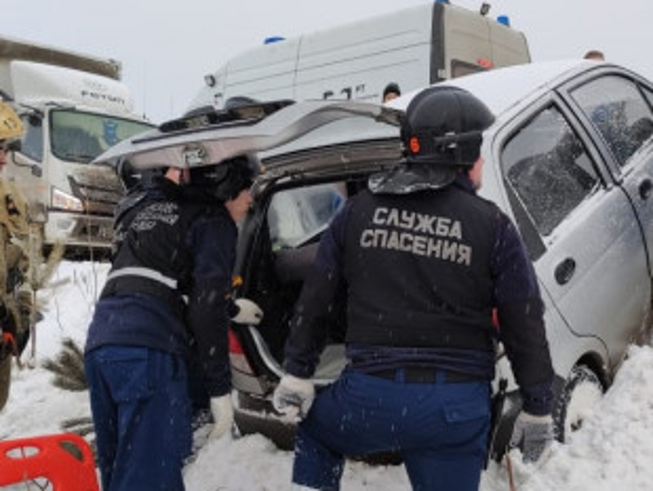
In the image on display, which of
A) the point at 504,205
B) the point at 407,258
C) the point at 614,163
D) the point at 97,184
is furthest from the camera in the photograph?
the point at 97,184

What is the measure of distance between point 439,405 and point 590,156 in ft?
6.07

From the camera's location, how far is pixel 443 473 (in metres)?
2.42

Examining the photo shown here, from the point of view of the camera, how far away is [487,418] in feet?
8.12

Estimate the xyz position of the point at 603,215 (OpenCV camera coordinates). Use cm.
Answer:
(135, -14, 349)

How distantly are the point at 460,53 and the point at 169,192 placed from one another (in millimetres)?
6242

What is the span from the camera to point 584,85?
3.88 meters

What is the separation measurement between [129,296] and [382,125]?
125 centimetres

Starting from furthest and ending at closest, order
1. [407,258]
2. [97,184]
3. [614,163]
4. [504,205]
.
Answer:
1. [97,184]
2. [614,163]
3. [504,205]
4. [407,258]

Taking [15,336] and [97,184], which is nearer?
[15,336]

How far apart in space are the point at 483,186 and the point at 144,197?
1.45 m

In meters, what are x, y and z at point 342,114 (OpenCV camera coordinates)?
(0.06, -0.47, 2.67)

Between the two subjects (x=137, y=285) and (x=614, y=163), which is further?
(x=614, y=163)

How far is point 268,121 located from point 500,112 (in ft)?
4.02

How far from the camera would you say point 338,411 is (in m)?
2.56

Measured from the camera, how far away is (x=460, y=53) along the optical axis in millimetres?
8715

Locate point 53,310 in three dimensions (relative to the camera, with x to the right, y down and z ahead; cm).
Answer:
(-311, 75, 916)

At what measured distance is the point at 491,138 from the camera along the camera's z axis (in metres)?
3.16

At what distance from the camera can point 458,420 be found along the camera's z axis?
239 cm

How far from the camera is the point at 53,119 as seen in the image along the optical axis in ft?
38.7

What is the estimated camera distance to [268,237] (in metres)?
3.88

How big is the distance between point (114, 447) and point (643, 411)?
7.49 feet

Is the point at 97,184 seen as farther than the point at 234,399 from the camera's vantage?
Yes
